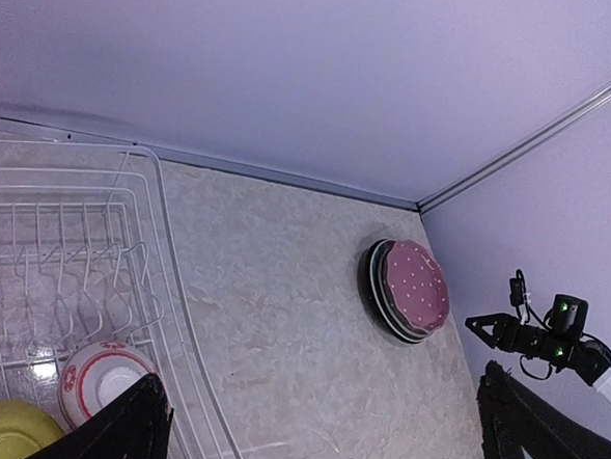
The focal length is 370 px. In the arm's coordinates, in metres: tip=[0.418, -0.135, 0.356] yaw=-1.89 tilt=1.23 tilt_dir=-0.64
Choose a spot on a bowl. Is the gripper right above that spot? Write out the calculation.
Bowl: at (103, 368)
Going straight down, the gripper lands at: (109, 417)
Gap right in the picture ≈ -0.025 m
Gap up in the picture ≈ 0.040 m
Picture right, in the arm's axes = (cos(yaw), sin(yaw)) = (cos(-1.89), sin(-1.89)) = (-0.314, -0.949)
Picture up, in the arm's axes = (-sin(yaw), cos(yaw)) = (0.949, -0.314)
Move = gap right * picture right + gap up * picture up = -0.025 * (-0.314, -0.949) + 0.040 * (0.949, -0.314) = (0.046, 0.011) m
Goal = tip + move = (0.418, -0.135) + (0.046, 0.011) = (0.464, -0.124) m
Distance to move = sqrt(0.046^2 + 0.011^2) = 0.047 m
Lined up (within 0.02 m)? 0.047 >= 0.02, so no
